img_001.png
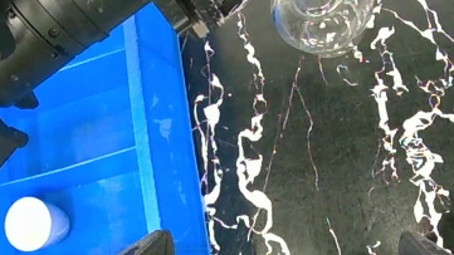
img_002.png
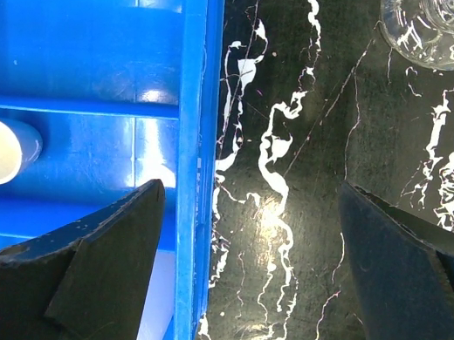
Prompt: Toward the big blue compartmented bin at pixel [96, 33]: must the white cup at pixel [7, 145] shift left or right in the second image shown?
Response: Right.

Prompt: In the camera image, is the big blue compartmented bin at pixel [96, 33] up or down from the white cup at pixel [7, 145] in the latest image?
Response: Up.

